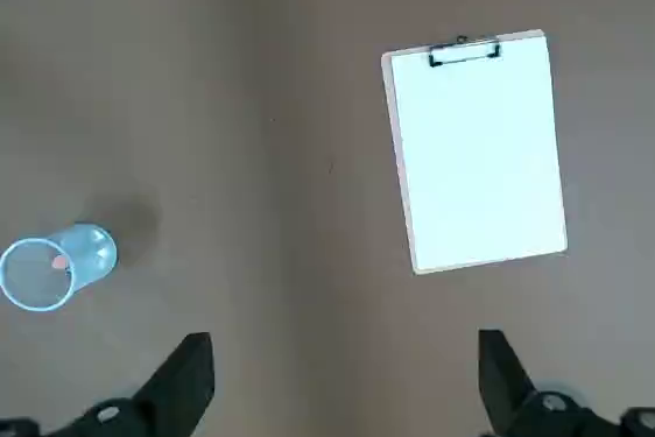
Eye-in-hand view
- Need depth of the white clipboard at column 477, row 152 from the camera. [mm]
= 619
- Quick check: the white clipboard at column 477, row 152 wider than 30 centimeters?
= Nope
